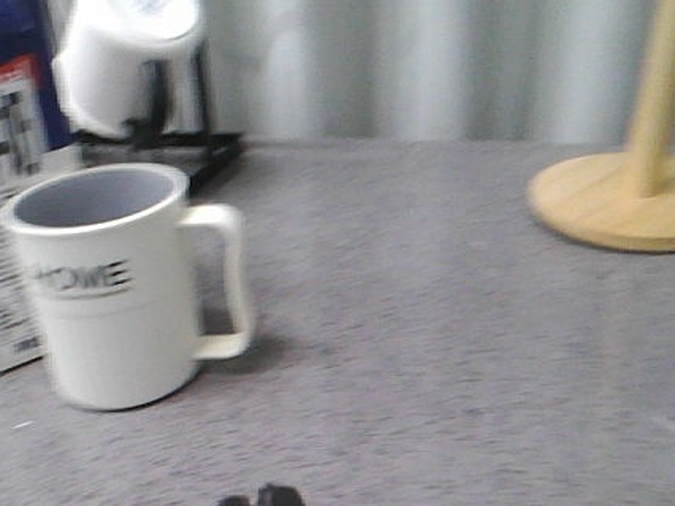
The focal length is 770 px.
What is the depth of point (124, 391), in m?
0.364
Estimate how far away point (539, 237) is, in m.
0.472
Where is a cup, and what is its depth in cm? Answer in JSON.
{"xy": [100, 235], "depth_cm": 32.1}
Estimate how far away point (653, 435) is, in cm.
31.2
